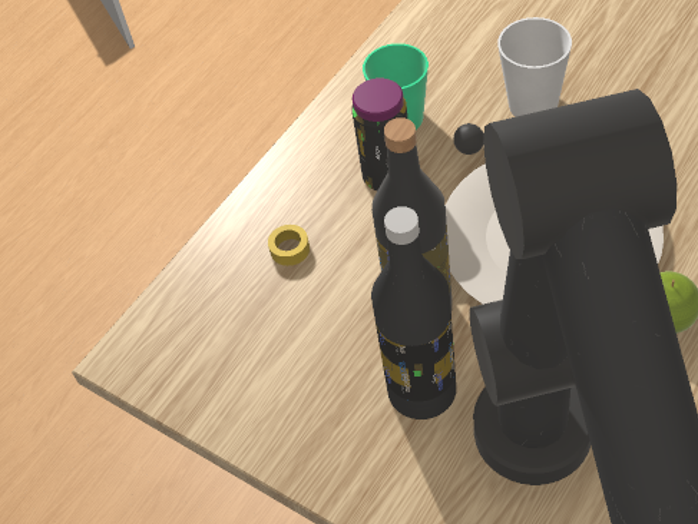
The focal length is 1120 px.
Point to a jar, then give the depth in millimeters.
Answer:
(370,122), 1305 millimeters

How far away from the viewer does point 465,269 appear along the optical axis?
4.289 feet

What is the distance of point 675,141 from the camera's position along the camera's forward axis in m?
1.404

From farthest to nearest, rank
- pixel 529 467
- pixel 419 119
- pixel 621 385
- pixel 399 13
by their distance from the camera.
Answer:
pixel 399 13, pixel 419 119, pixel 529 467, pixel 621 385

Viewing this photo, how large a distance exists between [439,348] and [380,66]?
18.68 inches

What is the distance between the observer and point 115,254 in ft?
8.247

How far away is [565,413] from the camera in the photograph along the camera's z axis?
3.652 ft

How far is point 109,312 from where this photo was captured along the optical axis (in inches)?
95.27

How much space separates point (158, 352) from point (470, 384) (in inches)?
14.25

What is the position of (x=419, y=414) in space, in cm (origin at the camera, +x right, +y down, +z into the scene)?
(7.5, 16.3, 120.5)

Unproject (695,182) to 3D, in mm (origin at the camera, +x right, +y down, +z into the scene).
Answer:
(425, -97, 1361)

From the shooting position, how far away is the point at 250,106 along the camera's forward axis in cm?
274.1

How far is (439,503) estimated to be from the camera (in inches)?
45.47

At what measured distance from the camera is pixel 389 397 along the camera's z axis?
48.28 inches

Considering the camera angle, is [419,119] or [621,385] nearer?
[621,385]

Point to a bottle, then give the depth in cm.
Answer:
(413, 324), 106.4 cm

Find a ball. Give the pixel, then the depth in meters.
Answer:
(469,139), 1.399 meters

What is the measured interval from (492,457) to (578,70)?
59.9 cm

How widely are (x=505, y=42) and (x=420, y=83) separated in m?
0.123
